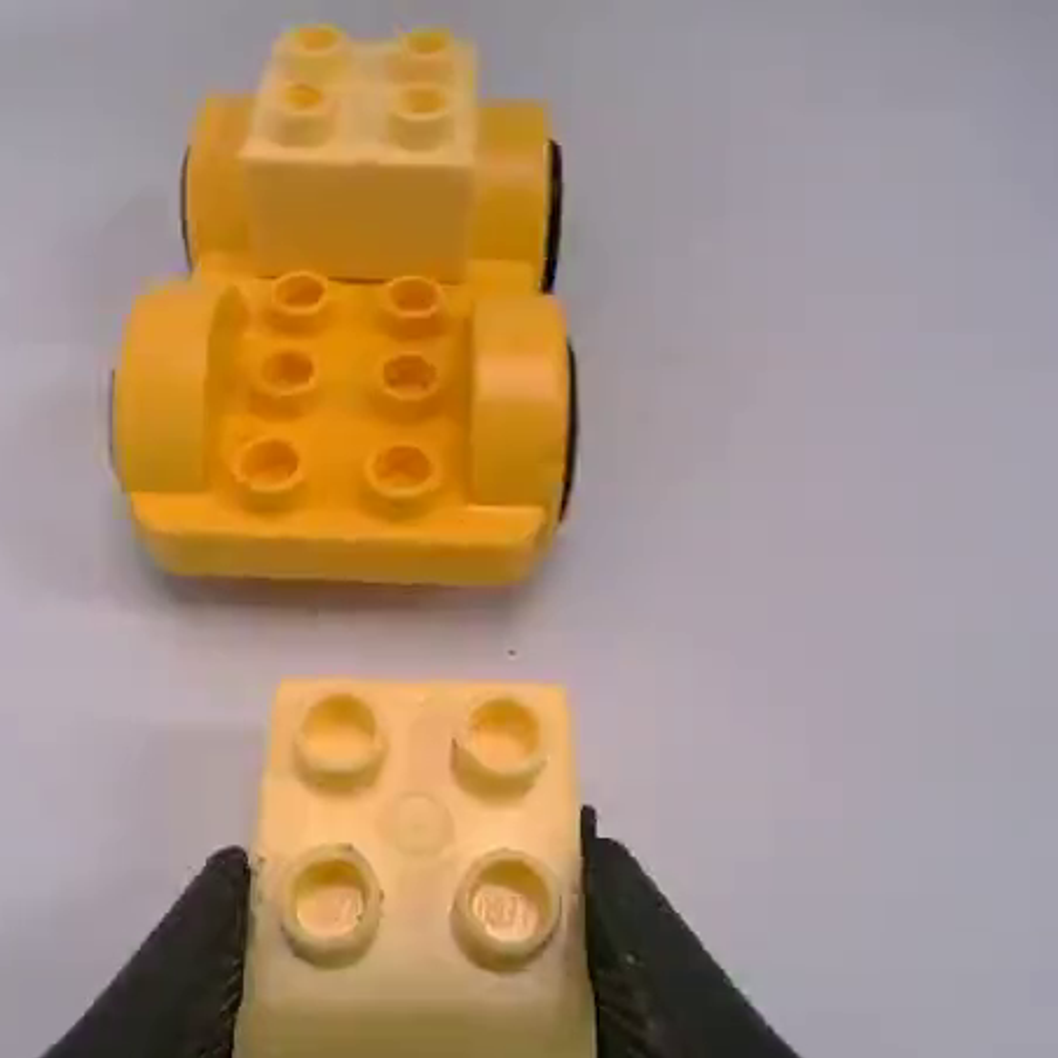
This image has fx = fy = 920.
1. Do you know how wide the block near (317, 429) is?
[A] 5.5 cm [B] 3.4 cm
A
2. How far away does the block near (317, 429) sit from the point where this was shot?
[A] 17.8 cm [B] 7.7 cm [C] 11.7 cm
C
